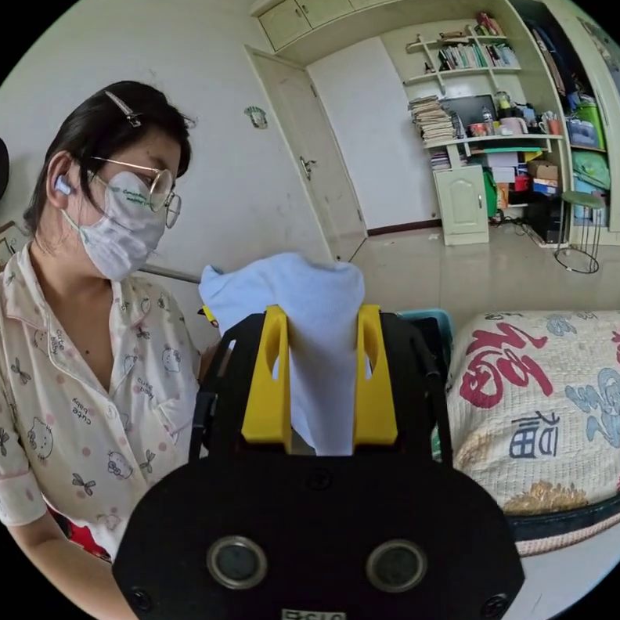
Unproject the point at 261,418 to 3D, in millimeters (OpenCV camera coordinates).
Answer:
(-16, 35, 65)

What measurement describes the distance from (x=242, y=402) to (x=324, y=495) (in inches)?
1.60

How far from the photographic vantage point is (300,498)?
0.041 m

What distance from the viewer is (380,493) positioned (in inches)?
1.58

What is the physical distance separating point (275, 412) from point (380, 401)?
0.113 feet

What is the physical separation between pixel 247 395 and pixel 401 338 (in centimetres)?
6.7

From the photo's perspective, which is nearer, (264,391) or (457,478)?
(457,478)

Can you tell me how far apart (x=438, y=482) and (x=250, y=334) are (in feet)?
0.289

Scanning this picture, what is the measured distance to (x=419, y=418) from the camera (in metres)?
0.061

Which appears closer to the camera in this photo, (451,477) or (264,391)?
(451,477)

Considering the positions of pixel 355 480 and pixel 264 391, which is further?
pixel 264 391

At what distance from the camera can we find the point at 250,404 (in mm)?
69

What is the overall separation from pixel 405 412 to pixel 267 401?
4.6 cm

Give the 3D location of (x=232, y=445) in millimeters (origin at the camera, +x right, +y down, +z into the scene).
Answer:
(-24, 41, 57)

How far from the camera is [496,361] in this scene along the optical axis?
295mm

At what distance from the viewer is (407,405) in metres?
0.066

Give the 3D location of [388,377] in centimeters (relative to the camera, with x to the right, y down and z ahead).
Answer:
(2.9, 2.5, 7.5)

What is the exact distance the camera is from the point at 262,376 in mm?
79

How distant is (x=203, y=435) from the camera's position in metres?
0.061

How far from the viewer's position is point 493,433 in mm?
201
